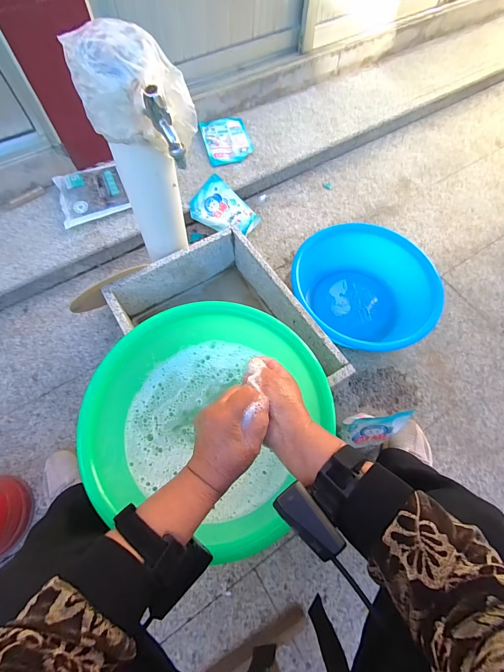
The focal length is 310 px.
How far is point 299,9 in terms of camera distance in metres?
1.010

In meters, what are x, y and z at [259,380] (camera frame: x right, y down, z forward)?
(0.009, 0.054, 0.384)

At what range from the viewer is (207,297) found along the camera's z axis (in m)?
0.884

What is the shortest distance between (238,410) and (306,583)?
0.539 m

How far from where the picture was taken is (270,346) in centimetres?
58.7

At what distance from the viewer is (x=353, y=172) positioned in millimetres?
1146

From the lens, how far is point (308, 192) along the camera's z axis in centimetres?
110.6

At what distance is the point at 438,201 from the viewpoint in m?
1.103

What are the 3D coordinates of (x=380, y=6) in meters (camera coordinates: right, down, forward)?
(0.465, -1.197, 1.138)

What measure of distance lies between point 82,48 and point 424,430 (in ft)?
3.226

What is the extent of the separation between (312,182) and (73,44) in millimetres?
842

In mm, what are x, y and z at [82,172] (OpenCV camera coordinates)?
(-517, -498, 954)

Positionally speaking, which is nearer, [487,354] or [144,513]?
[144,513]

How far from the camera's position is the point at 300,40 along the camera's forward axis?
3.554 ft

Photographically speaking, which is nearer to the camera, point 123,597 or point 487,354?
point 123,597

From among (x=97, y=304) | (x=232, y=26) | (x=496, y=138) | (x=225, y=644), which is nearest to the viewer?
(x=225, y=644)

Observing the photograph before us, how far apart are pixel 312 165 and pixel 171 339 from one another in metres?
0.919

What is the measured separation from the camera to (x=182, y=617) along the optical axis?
0.616 metres

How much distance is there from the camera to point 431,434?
2.555 feet

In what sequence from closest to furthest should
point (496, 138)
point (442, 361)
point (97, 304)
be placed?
point (97, 304)
point (442, 361)
point (496, 138)

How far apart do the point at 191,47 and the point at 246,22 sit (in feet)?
0.654

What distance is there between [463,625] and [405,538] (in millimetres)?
57

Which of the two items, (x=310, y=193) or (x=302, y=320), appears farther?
(x=310, y=193)
